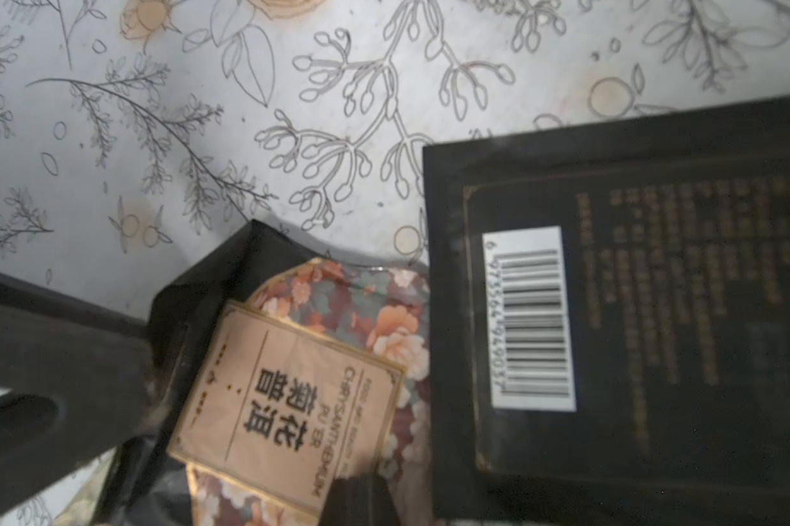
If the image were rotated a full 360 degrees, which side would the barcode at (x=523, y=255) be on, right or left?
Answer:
Right
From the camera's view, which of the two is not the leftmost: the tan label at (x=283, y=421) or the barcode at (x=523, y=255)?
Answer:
The barcode
